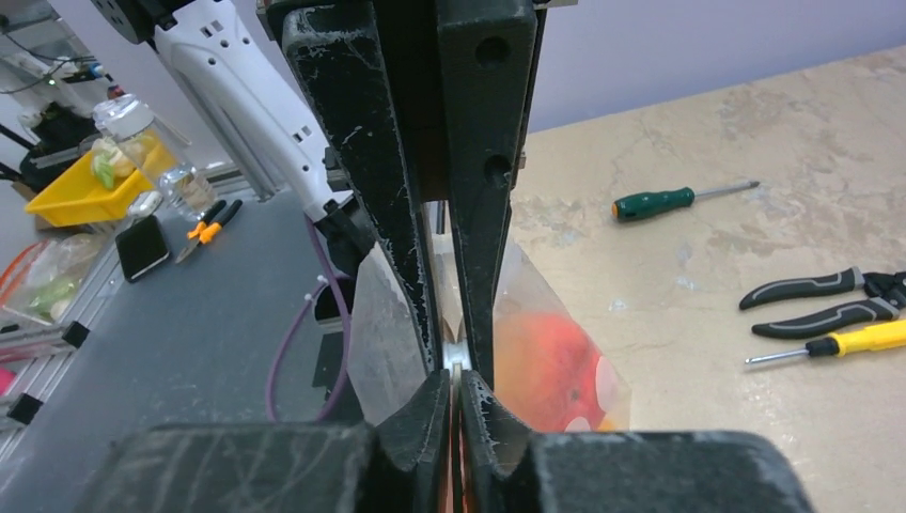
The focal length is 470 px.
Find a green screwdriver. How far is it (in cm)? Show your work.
Location: (637, 207)
Endpoints: (612, 212), (759, 182)
Span in the image = √((759 − 612)² + (212 − 182)²) = 150 px
Physical span ≈ 16.5 cm
Depth = focal length × physical span / span in the image = 470 × 16.5 / 150 = 51.7 cm
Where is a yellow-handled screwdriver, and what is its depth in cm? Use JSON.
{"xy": [878, 337], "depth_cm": 35.5}
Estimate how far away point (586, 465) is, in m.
0.032
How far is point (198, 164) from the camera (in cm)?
79.9
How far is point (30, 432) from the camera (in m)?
0.549
